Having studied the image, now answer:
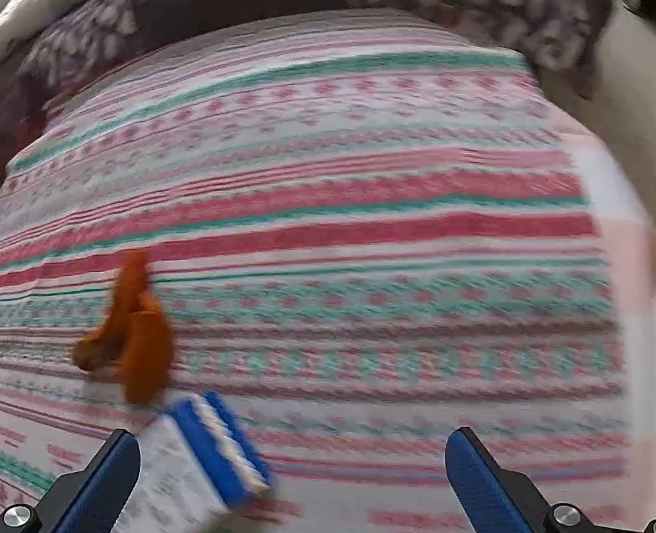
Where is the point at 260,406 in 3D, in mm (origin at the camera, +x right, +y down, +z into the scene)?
(-32, 67, 180)

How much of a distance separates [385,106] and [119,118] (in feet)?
0.841

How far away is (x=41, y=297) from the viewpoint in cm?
26.3

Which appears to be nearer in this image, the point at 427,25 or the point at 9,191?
the point at 427,25

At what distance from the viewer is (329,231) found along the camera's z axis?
21.6 centimetres

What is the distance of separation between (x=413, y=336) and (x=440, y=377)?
2.3cm

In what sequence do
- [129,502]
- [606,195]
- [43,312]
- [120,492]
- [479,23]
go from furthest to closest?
1. [479,23]
2. [43,312]
3. [606,195]
4. [129,502]
5. [120,492]

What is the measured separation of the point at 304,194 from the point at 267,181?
2.9 centimetres

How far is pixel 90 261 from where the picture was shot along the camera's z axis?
262 millimetres

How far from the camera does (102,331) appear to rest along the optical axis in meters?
0.206

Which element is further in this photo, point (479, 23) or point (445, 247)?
point (479, 23)

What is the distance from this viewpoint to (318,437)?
167mm

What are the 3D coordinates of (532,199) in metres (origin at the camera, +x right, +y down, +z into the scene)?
(0.111, -0.040, 0.195)

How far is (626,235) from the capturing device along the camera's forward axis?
0.561 feet

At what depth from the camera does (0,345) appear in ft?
0.840

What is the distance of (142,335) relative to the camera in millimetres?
190

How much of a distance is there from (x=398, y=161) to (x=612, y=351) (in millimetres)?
156

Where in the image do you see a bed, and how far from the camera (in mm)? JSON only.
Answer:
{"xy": [423, 216], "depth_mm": 206}
